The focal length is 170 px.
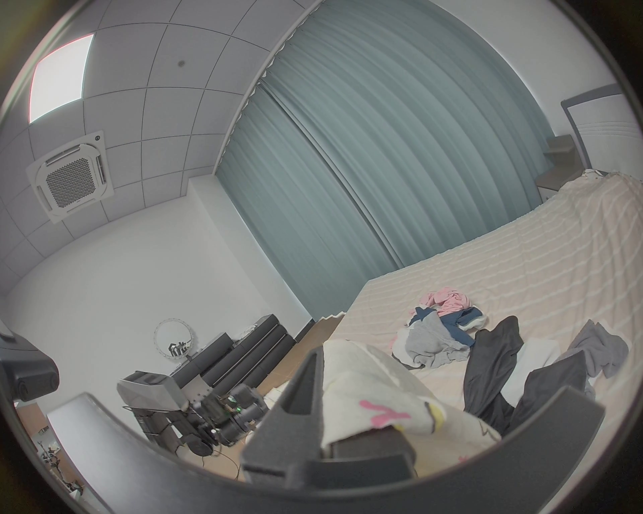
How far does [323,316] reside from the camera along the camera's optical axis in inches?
97.21

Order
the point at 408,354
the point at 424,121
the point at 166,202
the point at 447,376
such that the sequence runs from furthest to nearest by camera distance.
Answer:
the point at 166,202 → the point at 424,121 → the point at 408,354 → the point at 447,376

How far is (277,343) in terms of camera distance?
7.055 ft

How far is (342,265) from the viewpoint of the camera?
191.4cm

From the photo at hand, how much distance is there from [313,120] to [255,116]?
0.862m

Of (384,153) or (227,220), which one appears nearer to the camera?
(384,153)

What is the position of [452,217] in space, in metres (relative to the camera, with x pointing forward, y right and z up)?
(1.135, 1.022, 0.312)

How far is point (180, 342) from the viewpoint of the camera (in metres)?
1.616

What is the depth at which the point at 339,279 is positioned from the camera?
201.7 cm

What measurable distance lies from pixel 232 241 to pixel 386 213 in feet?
6.566

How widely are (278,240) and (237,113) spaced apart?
1774 millimetres

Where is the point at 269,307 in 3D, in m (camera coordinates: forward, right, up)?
(2.268, -0.703, -0.676)

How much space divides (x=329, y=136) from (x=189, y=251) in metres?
2.328

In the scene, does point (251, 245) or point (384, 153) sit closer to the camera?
point (384, 153)

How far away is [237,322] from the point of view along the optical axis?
217.9 centimetres

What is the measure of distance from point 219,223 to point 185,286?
0.981m

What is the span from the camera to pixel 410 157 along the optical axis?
111.5 cm

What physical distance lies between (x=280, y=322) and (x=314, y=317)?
0.548 metres

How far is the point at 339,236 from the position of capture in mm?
1775

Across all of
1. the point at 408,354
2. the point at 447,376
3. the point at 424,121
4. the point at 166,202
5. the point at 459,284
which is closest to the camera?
the point at 447,376

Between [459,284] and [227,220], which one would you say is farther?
[227,220]

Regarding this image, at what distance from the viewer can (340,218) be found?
5.501 ft

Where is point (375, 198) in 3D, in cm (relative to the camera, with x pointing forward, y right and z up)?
(140.6, 46.6, 50.1)
